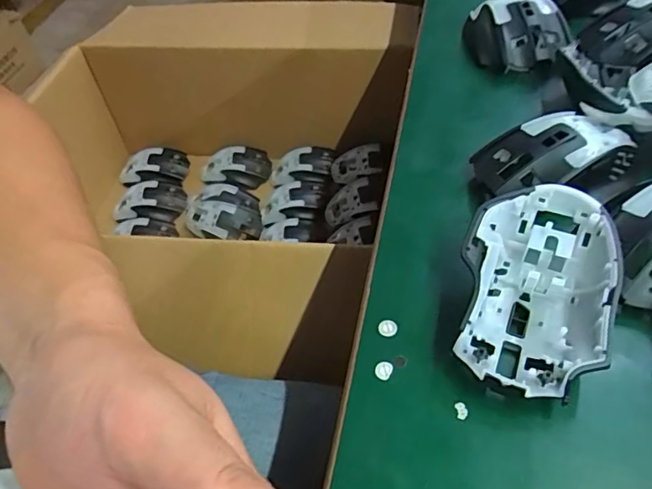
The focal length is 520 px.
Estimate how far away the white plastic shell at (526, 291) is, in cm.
27.2
